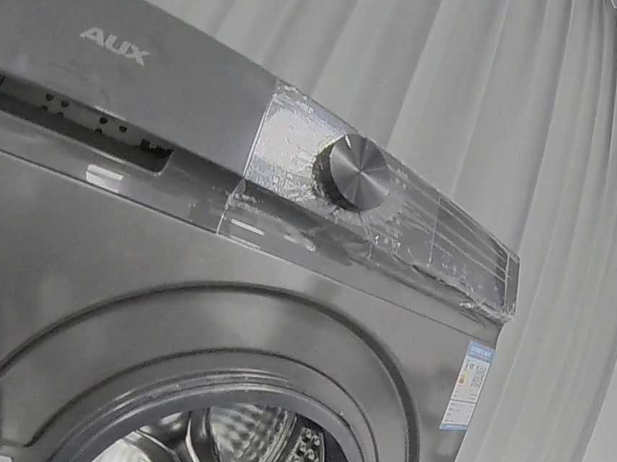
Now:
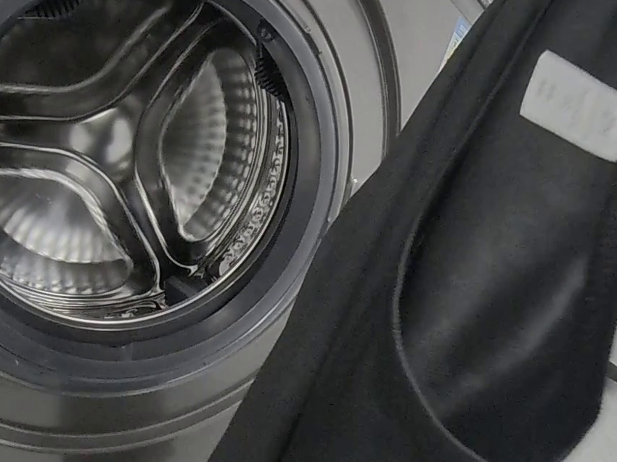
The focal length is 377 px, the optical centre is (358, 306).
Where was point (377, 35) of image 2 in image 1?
[397, 388]
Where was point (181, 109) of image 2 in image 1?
hidden
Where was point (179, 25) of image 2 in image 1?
hidden
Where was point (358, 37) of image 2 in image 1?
[381, 396]
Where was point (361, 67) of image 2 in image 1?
[384, 416]
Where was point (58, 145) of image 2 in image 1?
hidden
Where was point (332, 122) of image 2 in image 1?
out of view
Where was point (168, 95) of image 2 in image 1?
hidden
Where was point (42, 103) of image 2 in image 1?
hidden
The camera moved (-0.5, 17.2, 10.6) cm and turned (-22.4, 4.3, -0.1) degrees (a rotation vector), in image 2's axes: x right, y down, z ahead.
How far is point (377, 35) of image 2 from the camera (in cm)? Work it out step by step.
In image 1: (397, 388)
Lens distortion: too large to triangulate
Depth ≈ 28.9 cm
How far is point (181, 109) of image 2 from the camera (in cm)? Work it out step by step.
In image 1: hidden, so can't triangulate
Depth ≈ 47.5 cm
